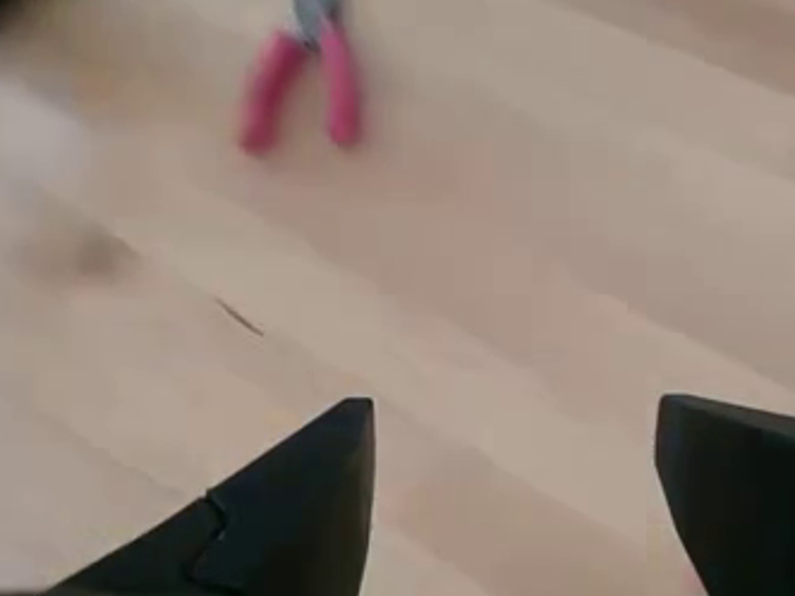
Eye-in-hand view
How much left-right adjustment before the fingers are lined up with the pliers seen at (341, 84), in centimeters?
Left: 7.2 cm.
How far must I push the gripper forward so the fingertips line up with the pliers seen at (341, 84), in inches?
13.1 in.
